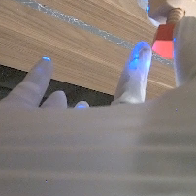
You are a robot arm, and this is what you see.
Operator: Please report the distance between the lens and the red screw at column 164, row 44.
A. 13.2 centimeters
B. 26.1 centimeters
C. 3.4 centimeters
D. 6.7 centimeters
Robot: A
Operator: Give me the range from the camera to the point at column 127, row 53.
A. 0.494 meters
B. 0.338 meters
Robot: A
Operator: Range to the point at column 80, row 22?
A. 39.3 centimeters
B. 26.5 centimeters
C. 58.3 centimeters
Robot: A
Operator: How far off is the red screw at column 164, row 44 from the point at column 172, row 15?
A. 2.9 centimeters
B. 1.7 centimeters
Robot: A
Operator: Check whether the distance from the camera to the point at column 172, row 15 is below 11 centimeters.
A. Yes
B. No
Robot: B
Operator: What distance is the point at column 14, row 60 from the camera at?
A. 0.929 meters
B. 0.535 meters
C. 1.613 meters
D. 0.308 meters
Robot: B
